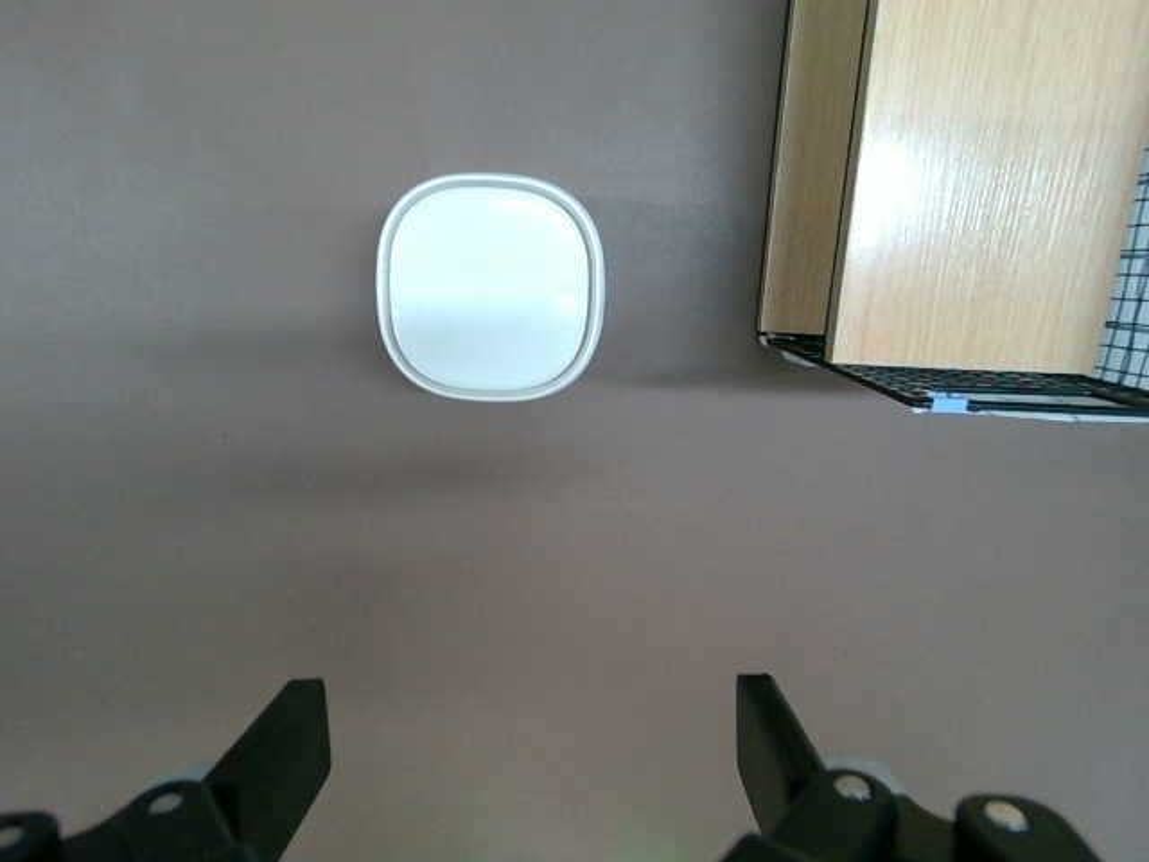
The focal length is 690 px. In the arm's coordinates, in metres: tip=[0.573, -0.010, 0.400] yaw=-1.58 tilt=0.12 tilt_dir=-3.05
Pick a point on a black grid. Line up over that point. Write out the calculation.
Black grid: pixel (1122, 363)
Where the gripper would land: (565, 374)
Error right in the picture: about 0.313 m
Error up in the picture: about 0.026 m
Picture right, in the arm's axes = (cos(yaw), sin(yaw)) = (cos(-1.58), sin(-1.58)) = (-0.009, -1.000)
Picture up, in the arm's axes = (-sin(yaw), cos(yaw)) = (1.000, -0.009)
Move = error right * picture right + error up * picture up = 0.313 * (-0.009, -1.000) + 0.026 * (1.000, -0.009) = (0.023, -0.313) m
Goal = tip + move = (0.573, -0.010) + (0.023, -0.313) = (0.596, -0.323) m
Distance to move = sqrt(0.023^2 + (-0.313)^2) = 0.314 m
Lined up before moving (within 0.02 m)? 0.314 >= 0.02, so no
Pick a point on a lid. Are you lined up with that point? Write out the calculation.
Lid: pixel (489, 286)
Where the gripper would land: (565, 374)
Error right in the picture: about -0.039 m
Error up in the picture: about 0.075 m
Picture right, in the arm's axes = (cos(yaw), sin(yaw)) = (cos(-1.58), sin(-1.58)) = (-0.009, -1.000)
Picture up, in the arm's axes = (-sin(yaw), cos(yaw)) = (1.000, -0.009)
Move = error right * picture right + error up * picture up = -0.039 * (-0.009, -1.000) + 0.075 * (1.000, -0.009) = (0.075, 0.038) m
Goal = tip + move = (0.573, -0.010) + (0.075, 0.038) = (0.648, 0.028) m
Distance to move = sqrt(0.075^2 + 0.038^2) = 0.084 m
Lined up (within 0.02 m)? 0.084 >= 0.02, so no
